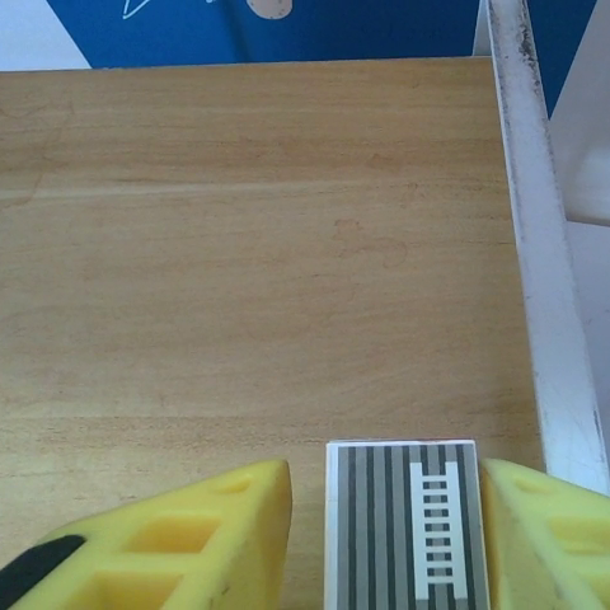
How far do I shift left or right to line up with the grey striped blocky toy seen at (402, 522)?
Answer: Right: 3 mm
